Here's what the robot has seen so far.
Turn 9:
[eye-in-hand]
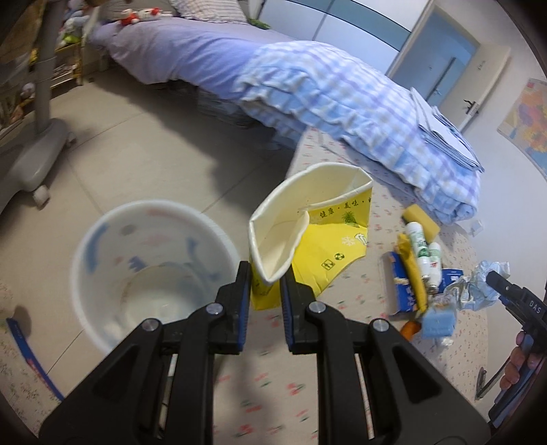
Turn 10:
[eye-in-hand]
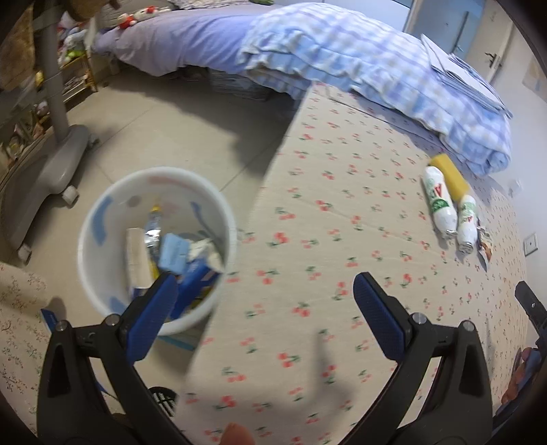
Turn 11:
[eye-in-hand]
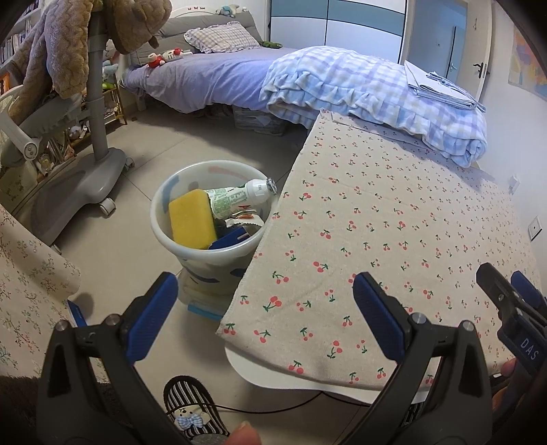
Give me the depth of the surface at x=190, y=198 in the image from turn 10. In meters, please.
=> 0.263 m.
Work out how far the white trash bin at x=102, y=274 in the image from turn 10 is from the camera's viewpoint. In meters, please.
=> 0.187 m.
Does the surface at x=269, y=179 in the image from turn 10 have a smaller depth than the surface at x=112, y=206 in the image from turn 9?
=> Yes.
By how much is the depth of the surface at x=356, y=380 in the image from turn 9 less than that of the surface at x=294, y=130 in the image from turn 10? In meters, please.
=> 0.236 m.
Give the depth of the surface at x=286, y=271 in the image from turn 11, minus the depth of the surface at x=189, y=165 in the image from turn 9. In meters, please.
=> -0.459 m.
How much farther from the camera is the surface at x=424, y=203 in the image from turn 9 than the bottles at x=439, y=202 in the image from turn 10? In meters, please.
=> 0.199 m.
